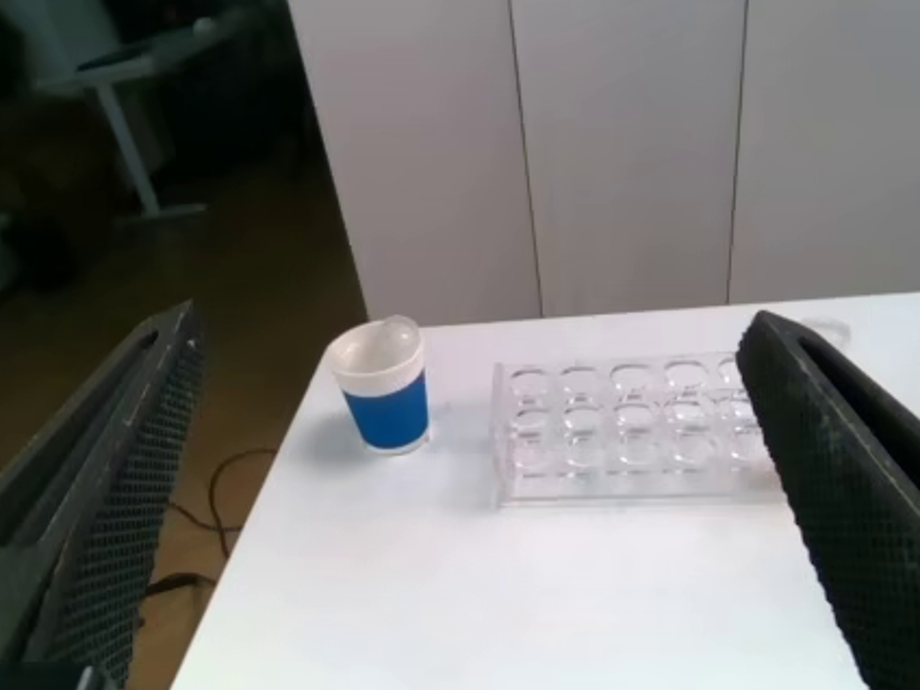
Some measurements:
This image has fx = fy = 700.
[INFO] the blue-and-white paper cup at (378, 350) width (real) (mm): 64
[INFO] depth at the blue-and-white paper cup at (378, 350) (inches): 22.3
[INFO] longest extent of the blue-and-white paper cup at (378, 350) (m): 0.108
